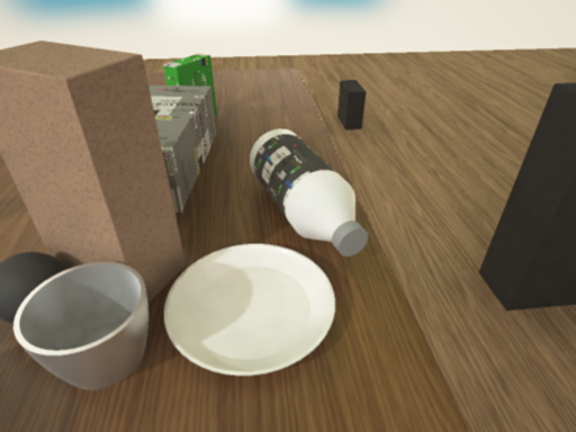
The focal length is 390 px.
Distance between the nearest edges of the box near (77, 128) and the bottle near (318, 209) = 4.1 in
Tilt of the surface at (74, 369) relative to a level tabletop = 81°
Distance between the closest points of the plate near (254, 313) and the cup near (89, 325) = 0.5 in
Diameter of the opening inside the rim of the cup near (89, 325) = 2.9 in
